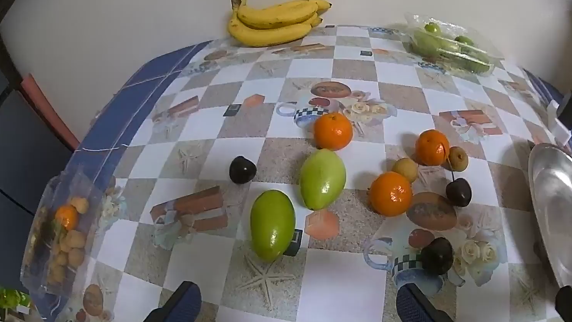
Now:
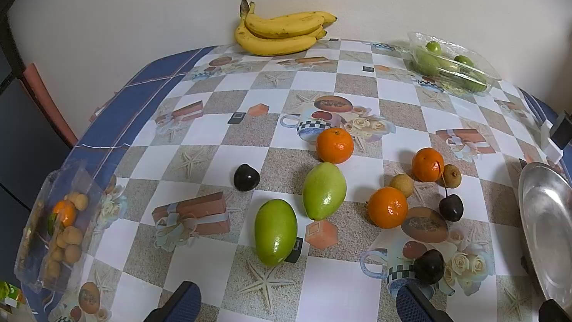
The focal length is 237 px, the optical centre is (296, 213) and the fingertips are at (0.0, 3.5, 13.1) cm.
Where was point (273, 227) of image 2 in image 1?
[269, 220]
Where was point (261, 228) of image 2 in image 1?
[257, 221]
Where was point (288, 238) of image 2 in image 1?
[286, 230]
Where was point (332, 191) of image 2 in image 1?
[331, 178]
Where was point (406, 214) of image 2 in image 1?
[411, 200]
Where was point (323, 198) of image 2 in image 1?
[321, 186]
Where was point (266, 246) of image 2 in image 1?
[262, 240]
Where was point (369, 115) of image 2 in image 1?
[369, 99]
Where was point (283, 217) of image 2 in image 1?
[280, 208]
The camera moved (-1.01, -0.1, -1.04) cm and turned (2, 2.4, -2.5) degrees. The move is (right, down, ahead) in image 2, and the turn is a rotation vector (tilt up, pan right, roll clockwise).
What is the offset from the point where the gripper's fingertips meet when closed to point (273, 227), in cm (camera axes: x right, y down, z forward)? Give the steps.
Same point in image 1: (269, 220)
Lens distortion: small
With the camera's turn undone = (269, 220) rotated by (-2, -2.4, 2.5) degrees = (258, 227)
Shift in x = 258 - 273 = -15 px
Pixels from centre = 258 - 296 = -38 px
Depth = (focal length * move right - pixels from centre * move ahead) / shift = (237 * (-1.01) - (-38) * (-1.04)) / (-15) = (-239.37 - 39.52) / (-15) = -278.89 / (-15) = 18.6 cm
Right of the camera = (x - centre x) * depth / focal length = (273 - 296) * 18.6 / 237 = -1.8 cm
Down from the camera = (y - centre y) * depth / focal length = (227 - 213) * 18.6 / 237 = 1.1 cm
From the fingertips = (right, down, depth) - fingertips = (-1.8, 1.1, 18.6) - (0.0, 3.5, 13.1) = (-1.8, -2.4, 5.5) cm
Between the fingers? no
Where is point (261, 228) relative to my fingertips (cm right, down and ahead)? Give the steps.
Same point in image 1: (257, 221)
Lens distortion: small
With the camera's turn undone = (257, 221) rotated by (-2, -2.4, 2.5) degrees = (246, 227)
Shift in x = 246 - 261 = -15 px
Pixels from centre = 246 - 296 = -50 px
Depth = (focal length * move right - pixels from centre * move ahead) / shift = (237 * (-1.01) - (-50) * (-1.04)) / (-15) = (-239.37 - 52) / (-15) = -291.37 / (-15) = 19.4 cm
Right of the camera = (x - centre x) * depth / focal length = (261 - 296) * 19.4 / 237 = -2.9 cm
Down from the camera = (y - centre y) * depth / focal length = (228 - 213) * 19.4 / 237 = 1.2 cm
From the fingertips = (right, down, depth) - fingertips = (-2.9, 1.2, 19.4) - (0.0, 3.5, 13.1) = (-2.9, -2.3, 6.3) cm
Between the fingers? no
